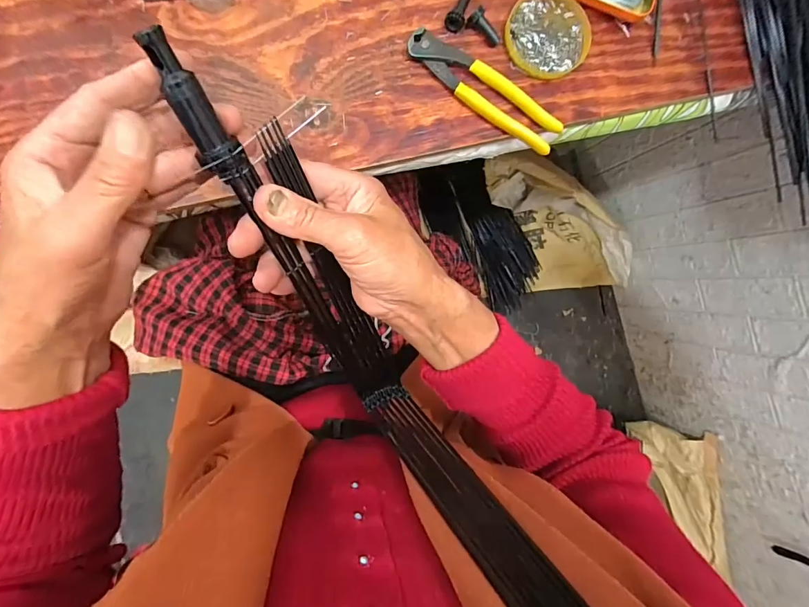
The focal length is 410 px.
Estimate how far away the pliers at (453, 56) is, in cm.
38.8
